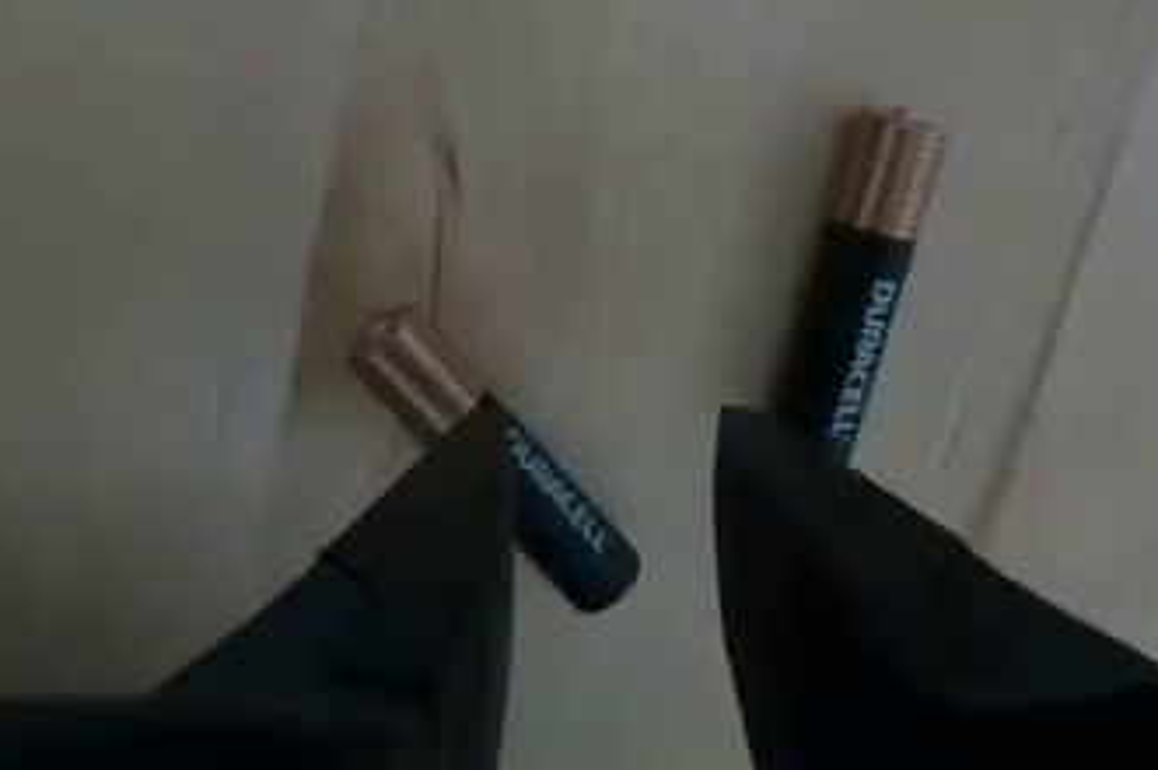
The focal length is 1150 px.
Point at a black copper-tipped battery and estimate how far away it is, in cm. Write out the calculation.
Location: (893, 141)
Edges: (812, 274), (900, 297)
Size in pixels = sqrt((900 - 812)**2 + (297 - 274)**2) = 91 px
Actual size ~ 1.0 cm
Distance = focal length * actual size / size in pixels = 1150 * 1.0 / 91 = 12.6 cm
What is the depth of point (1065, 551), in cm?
15.1
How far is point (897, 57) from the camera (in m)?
0.13
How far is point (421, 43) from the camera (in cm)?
12.7
